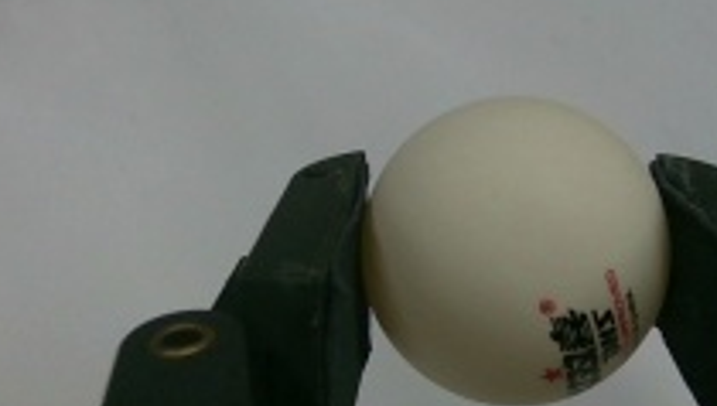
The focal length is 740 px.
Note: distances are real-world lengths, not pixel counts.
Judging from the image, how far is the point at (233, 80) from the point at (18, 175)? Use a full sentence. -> A string stretched from the point at (233, 80) to the point at (18, 175) would measure 7.3 cm.
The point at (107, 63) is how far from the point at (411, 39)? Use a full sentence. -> The real-world distance between the point at (411, 39) and the point at (107, 63) is approximately 10.7 cm.
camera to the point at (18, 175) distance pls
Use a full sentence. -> The distance between the camera and the point at (18, 175) comes out to 23.6 cm.
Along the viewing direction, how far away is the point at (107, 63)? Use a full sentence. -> The depth of the point at (107, 63) is 26.0 cm.
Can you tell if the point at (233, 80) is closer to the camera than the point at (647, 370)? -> No
